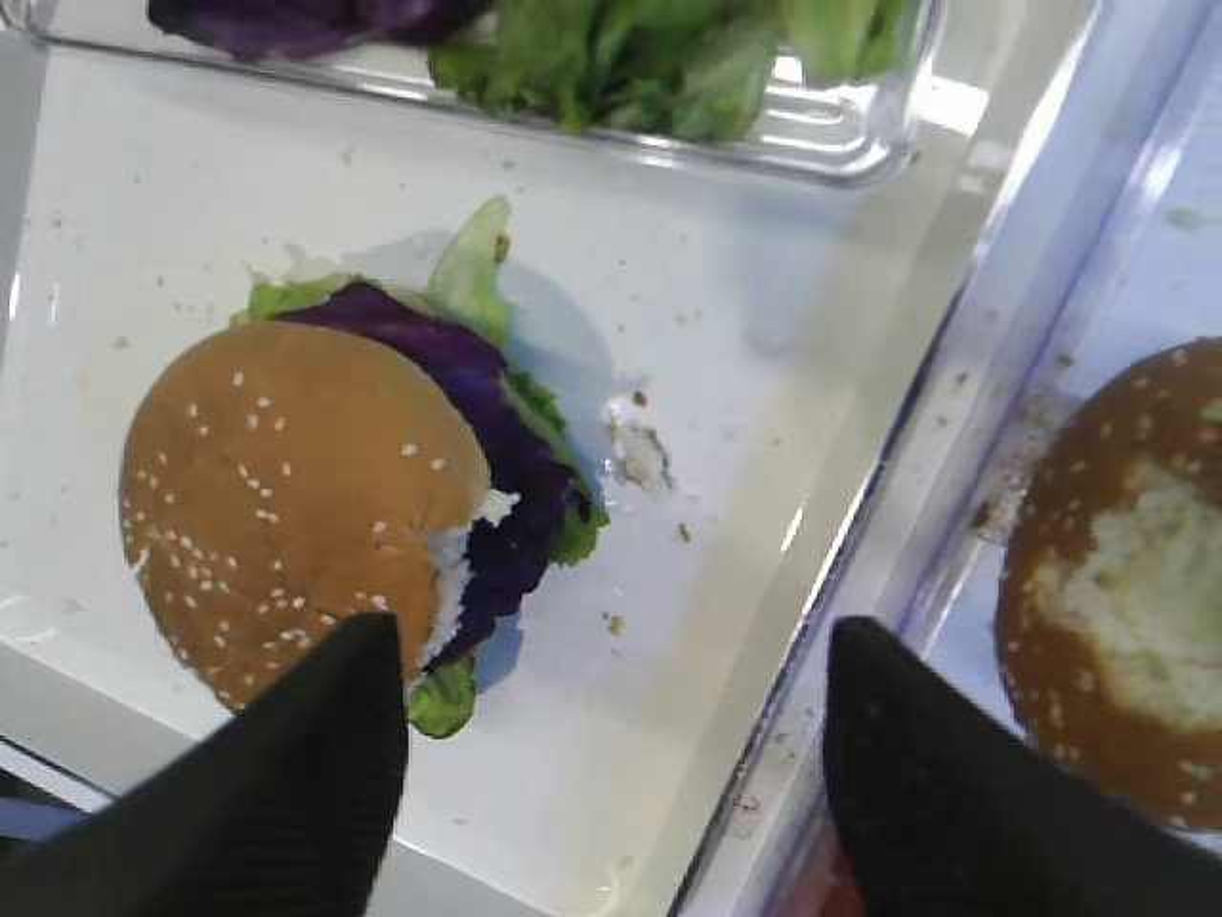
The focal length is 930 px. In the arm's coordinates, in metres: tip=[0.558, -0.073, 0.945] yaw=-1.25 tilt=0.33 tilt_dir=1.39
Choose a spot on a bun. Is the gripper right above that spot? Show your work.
Bun: pixel (289, 507)
Where the gripper would land: (749, 458)
Error right in the image ~ -0.078 m
Error up in the image ~ 0.003 m
Image right, in the arm's axes = (cos(yaw), sin(yaw)) = (cos(-1.25), sin(-1.25)) = (0.315, -0.949)
Image up, in the arm's axes = (-sin(yaw), cos(yaw)) = (0.949, 0.315)
Move = error right * image right + error up * image up = -0.078 * (0.315, -0.949) + 0.003 * (0.949, 0.315) = (-0.022, 0.075) m
New position = tip + move = (0.558, -0.073) + (-0.022, 0.075) = (0.536, 0.002) m
Distance to move = sqrt((-0.022)**2 + 0.075**2) = 0.078 m
Lined up (within 0.02 m)? 0.078 >= 0.02, so no
